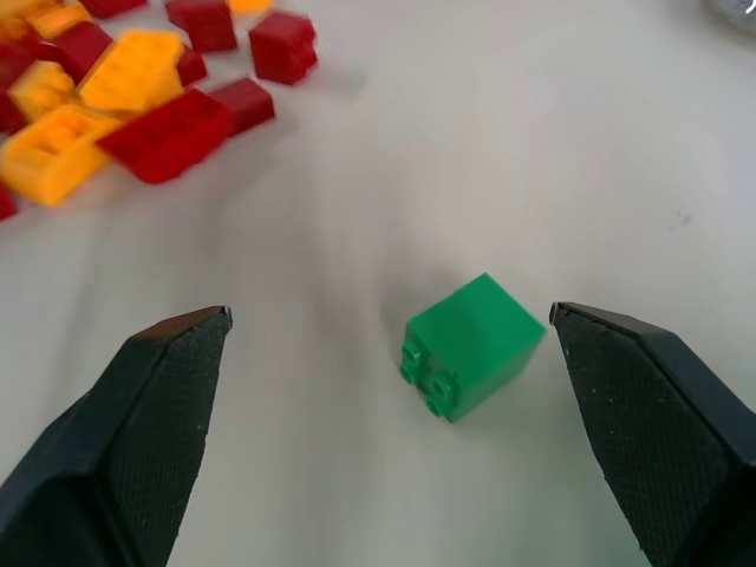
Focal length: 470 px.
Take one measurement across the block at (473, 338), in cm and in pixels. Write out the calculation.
True size ~ 4.6 cm
Opposite edges: (414, 385), (518, 304)
Size in pixels = sqrt((518 - 414)**2 + (385 - 304)**2) = 132 px
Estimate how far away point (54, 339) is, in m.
0.184
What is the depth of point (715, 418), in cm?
5.9
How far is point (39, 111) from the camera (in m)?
0.240
